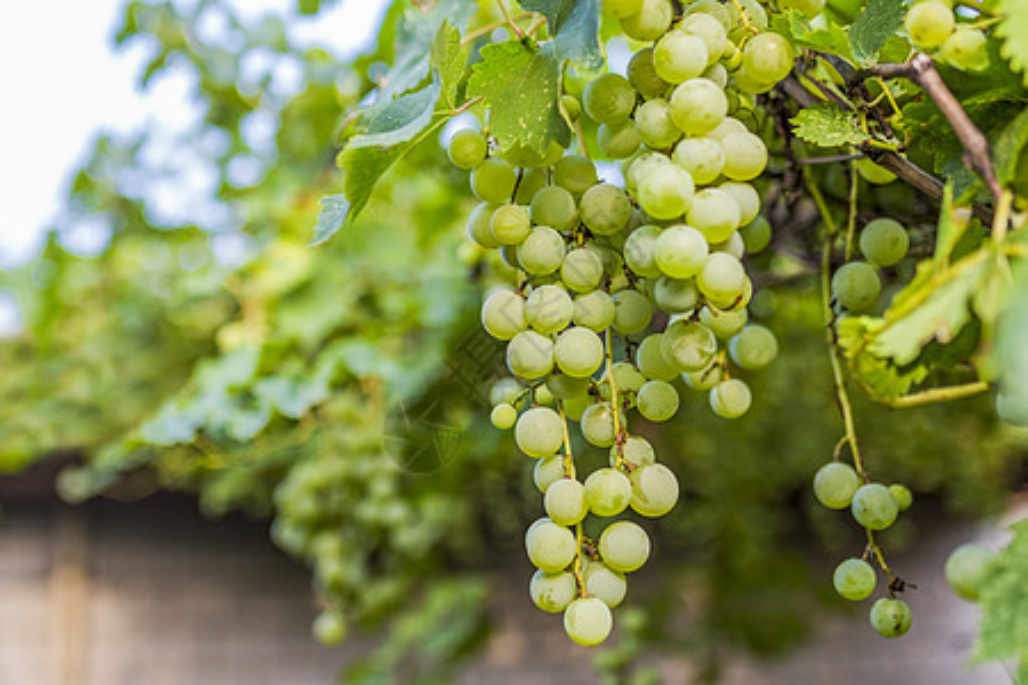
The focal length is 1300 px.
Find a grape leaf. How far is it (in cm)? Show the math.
Pixel: (521, 94)
Edge pixels: (496, 44), (547, 149)
Span in pixels = sqrt((547 - 496)^2 + (149 - 44)^2) = 117 px
Actual span: about 3.6 cm
Depth = focal length * actual span / span in pixels = 1300 * 3.6 / 117 = 40.0 cm
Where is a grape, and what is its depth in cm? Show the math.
Pixel: (697, 106)
Edge pixels: (675, 124), (720, 90)
Span in pixels = sqrt((720 - 675)^2 + (124 - 90)^2) = 56 px
Actual span: about 1.6 cm
Depth = focal length * actual span / span in pixels = 1300 * 1.6 / 56 = 37.1 cm
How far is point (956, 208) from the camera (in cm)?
31.9
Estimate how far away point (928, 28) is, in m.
0.341
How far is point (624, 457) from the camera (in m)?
0.389
